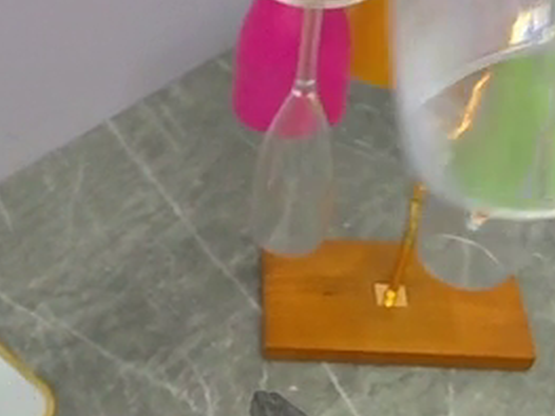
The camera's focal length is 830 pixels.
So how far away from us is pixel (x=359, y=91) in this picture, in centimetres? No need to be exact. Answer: 94 centimetres
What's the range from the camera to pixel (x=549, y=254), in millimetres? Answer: 790 millimetres
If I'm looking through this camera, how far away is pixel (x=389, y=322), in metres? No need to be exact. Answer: 0.69 metres
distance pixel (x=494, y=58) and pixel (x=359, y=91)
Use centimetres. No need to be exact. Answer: 76 centimetres
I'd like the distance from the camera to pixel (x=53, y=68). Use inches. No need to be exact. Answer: 31 inches
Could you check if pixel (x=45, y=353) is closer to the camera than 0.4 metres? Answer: No
